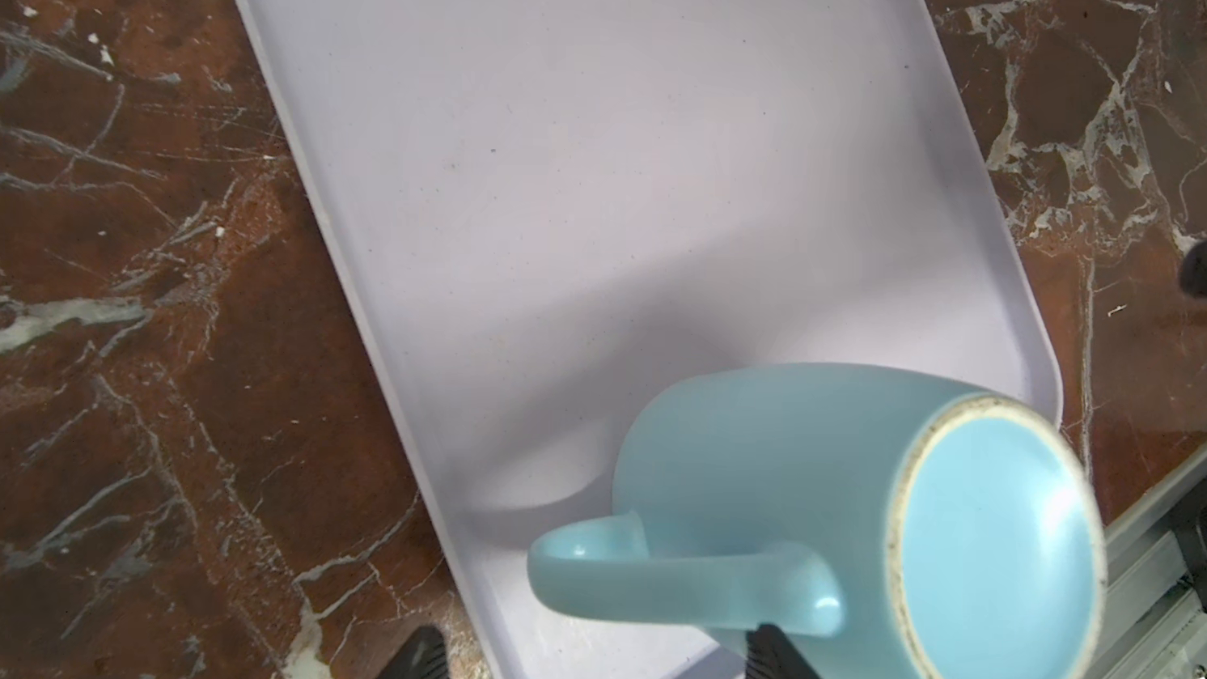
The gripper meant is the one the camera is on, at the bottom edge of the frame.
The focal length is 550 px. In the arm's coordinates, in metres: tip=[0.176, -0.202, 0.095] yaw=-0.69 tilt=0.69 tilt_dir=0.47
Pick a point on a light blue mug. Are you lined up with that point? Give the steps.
Light blue mug: at (867, 506)
Where the gripper would land if lowered straight down: (531, 590)
Error right in the image ≈ 0.047 m
Error up in the image ≈ 0.025 m
Image right, in the arm's axes = (cos(yaw), sin(yaw)) = (cos(-0.69), sin(-0.69)) = (0.771, -0.637)
Image up, in the arm's axes = (-sin(yaw), cos(yaw)) = (0.637, 0.771)
Move = error right · image right + error up · image up = 0.047 · (0.771, -0.637) + 0.025 · (0.637, 0.771) = (0.052, -0.011) m
New position = tip + move = (0.176, -0.202) + (0.052, -0.011) = (0.228, -0.213) m
Length of the move = √(0.052² + (-0.011)²) = 0.053 m
Lined up (within 0.02 m)? 0.053 ≥ 0.02, so no
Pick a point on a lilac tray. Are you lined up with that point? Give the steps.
Lilac tray: at (613, 88)
Where the gripper would land if lowered straight down: (531, 590)
Error right in the image ≈ 0.035 m
Error up in the image ≈ 0.159 m
Image right, in the arm's axes = (cos(yaw), sin(yaw)) = (cos(-0.69), sin(-0.69)) = (0.771, -0.637)
Image up, in the arm's axes = (-sin(yaw), cos(yaw)) = (0.637, 0.771)
Move = error right · image right + error up · image up = 0.035 · (0.771, -0.637) + 0.159 · (0.637, 0.771) = (0.128, 0.100) m
New position = tip + move = (0.176, -0.202) + (0.128, 0.100) = (0.304, -0.102) m
Length of the move = √(0.128² + 0.100²) = 0.162 m
Lined up (within 0.02 m)? 0.162 ≥ 0.02, so no
